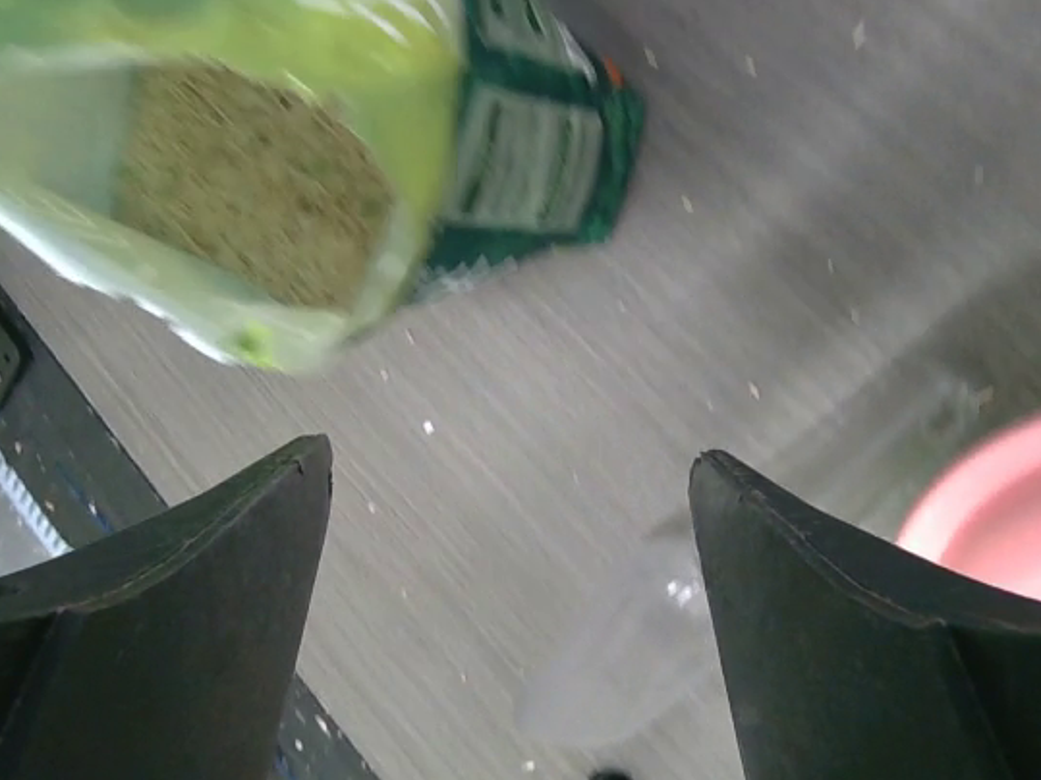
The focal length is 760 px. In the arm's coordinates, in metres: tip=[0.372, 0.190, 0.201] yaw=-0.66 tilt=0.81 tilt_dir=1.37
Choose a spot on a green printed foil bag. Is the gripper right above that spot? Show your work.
Green printed foil bag: pixel (333, 85)
Where the gripper would land: (702, 343)
Offset right in the image ≈ -0.039 m
Offset up in the image ≈ 0.073 m
Image right, in the arm's axes = (cos(yaw), sin(yaw)) = (cos(-0.66), sin(-0.66)) = (0.790, -0.613)
Image up, in the arm's axes = (-sin(yaw), cos(yaw)) = (0.613, 0.790)
Move = offset right × image right + offset up × image up = -0.039 × (0.790, -0.613) + 0.073 × (0.613, 0.790) = (0.014, 0.082) m
New position = tip + move = (0.372, 0.190) + (0.014, 0.082) = (0.386, 0.272) m
Distance to move = √(0.014² + 0.082²) = 0.083 m
Lined up (within 0.02 m)? 0.083 ≥ 0.02, so no
